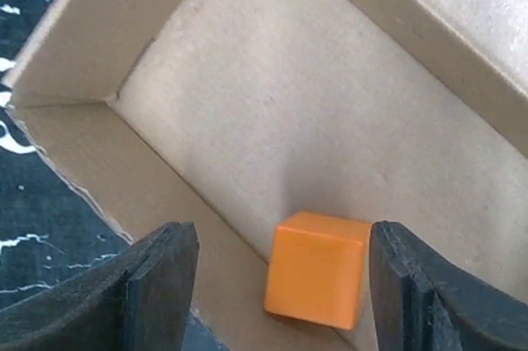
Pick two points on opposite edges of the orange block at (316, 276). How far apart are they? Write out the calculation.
True span ~ 3.4 cm
Opposite edges: (309, 320), (326, 216)
Apparent span = sqrt((326 - 309)**2 + (320 - 216)**2) = 105 px
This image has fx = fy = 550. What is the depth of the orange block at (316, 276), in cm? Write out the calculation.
Depth = focal length * true span / apparent span = 550 * 3.4 / 105 = 17.8 cm
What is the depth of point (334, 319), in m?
0.168
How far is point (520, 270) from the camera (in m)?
0.183
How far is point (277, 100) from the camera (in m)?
0.199
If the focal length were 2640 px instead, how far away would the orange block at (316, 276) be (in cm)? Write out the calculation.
Depth = focal length * true span / apparent span = 2640 * 3.4 / 105 = 85.5 cm
